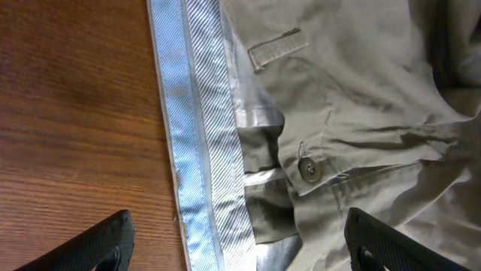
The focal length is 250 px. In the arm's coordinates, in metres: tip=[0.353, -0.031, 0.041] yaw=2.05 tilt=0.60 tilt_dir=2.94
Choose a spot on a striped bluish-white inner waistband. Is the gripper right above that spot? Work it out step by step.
Striped bluish-white inner waistband: pixel (191, 150)
Where the gripper would land: (205, 193)
Gap right in the image ≈ -0.008 m
Gap up in the image ≈ 0.026 m
Image right, in the arm's axes = (cos(yaw), sin(yaw)) = (cos(2.05), sin(2.05)) = (-0.461, 0.887)
Image up, in the arm's axes = (-sin(yaw), cos(yaw)) = (-0.887, -0.461)
Move = gap right × image right + gap up × image up = -0.008 × (-0.461, 0.887) + 0.026 × (-0.887, -0.461) = (-0.019, -0.019) m
New position = tip + move = (0.353, -0.031) + (-0.019, -0.019) = (0.334, -0.050) m
Distance to move = √((-0.019)² + (-0.019)²) = 0.027 m
Lined up (within 0.02 m)? 0.027 ≥ 0.02, so no
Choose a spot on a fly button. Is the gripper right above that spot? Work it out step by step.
Fly button: pixel (308, 169)
Where the gripper would land: (205, 193)
Gap right in the image ≈ 0.067 m
Gap up in the image ≈ 0.012 m
Image right, in the arm's axes = (cos(yaw), sin(yaw)) = (cos(2.05), sin(2.05)) = (-0.461, 0.887)
Image up, in the arm's axes = (-sin(yaw), cos(yaw)) = (-0.887, -0.461)
Move = gap right × image right + gap up × image up = 0.067 × (-0.461, 0.887) + 0.012 × (-0.887, -0.461) = (-0.042, 0.054) m
New position = tip + move = (0.353, -0.031) + (-0.042, 0.054) = (0.311, 0.023) m
Distance to move = √((-0.042)² + 0.054²) = 0.068 m
Lined up (within 0.02 m)? 0.068 ≥ 0.02, so no
